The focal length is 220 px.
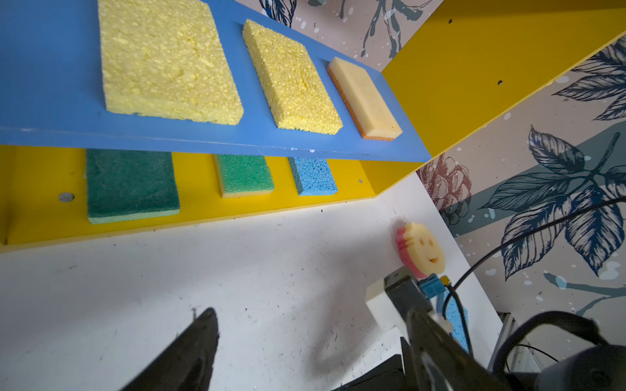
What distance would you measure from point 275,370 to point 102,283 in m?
0.184

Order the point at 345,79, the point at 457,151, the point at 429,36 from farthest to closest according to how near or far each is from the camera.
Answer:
the point at 457,151 > the point at 429,36 > the point at 345,79

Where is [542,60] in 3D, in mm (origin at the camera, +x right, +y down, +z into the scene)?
(295, -156, 281)

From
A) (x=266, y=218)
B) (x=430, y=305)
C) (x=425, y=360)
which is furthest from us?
(x=266, y=218)

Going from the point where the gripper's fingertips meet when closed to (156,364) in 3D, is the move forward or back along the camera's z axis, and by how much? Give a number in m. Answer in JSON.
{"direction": "back", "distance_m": 0.030}

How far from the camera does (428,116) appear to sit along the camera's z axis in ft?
1.281

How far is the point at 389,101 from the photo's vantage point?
40.0cm

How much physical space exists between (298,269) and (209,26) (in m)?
0.273

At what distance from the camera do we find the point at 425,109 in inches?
15.43

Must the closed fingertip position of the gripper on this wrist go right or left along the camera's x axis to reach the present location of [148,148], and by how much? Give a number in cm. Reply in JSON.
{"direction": "left", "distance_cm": 10.1}

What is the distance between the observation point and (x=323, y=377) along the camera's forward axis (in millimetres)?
261

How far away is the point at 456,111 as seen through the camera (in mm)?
357

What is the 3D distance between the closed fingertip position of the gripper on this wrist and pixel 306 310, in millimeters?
215

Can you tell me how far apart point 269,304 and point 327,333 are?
3.53 inches

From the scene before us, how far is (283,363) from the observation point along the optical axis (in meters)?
0.245

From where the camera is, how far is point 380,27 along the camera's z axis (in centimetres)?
58.1

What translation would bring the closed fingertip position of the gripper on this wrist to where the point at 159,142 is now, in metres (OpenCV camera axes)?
(-0.094, -0.079, 0.041)

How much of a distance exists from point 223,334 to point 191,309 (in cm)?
4.1

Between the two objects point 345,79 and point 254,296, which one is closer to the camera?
point 254,296

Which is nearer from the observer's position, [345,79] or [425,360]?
[425,360]

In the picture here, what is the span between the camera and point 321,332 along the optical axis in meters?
0.285

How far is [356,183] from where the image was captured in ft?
1.512

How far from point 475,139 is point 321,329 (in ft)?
2.105

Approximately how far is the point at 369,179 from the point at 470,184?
1.218 feet

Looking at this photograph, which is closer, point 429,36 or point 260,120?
point 260,120

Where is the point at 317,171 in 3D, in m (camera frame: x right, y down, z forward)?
(0.010, -0.032, 0.384)

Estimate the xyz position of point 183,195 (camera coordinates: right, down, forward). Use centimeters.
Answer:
(-14.9, 0.5, 25.6)
